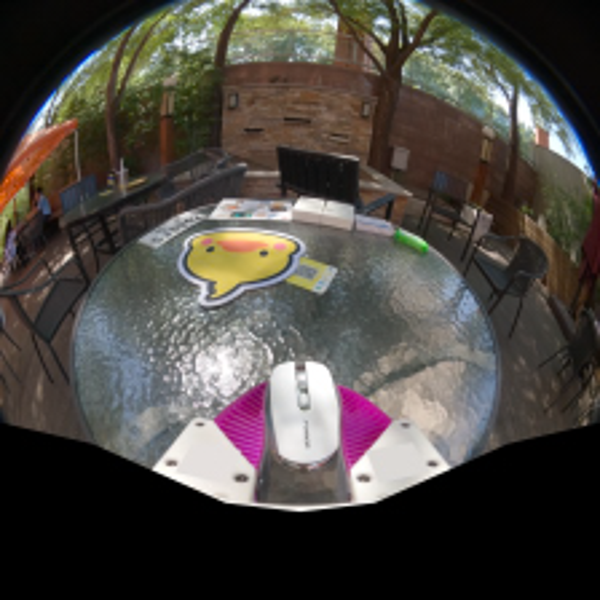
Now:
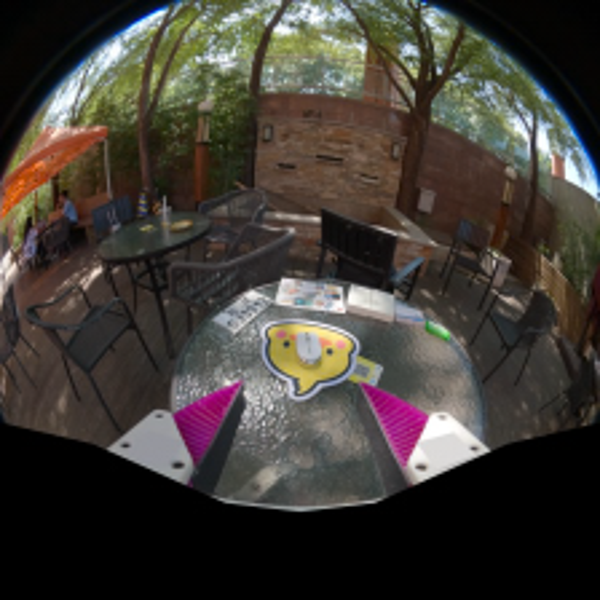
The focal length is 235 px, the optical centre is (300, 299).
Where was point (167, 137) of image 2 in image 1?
[133, 117]
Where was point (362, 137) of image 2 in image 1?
[330, 98]
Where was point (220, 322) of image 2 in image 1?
[145, 241]
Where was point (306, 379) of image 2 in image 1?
[226, 281]
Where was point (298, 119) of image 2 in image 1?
[264, 85]
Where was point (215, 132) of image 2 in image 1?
[180, 105]
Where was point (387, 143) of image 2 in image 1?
[356, 103]
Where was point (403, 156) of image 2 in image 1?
[373, 115]
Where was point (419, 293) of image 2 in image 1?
hidden
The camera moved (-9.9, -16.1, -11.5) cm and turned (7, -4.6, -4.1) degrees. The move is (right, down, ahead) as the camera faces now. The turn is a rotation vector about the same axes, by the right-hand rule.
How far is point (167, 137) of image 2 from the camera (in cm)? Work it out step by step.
Match in image 1: (133, 117)
Lens distortion: too large to triangulate
Depth by eye: about 280.7 cm
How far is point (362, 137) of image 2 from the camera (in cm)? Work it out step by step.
Match in image 1: (330, 98)
Lens distortion: too large to triangulate
Depth by eye: about 320.6 cm
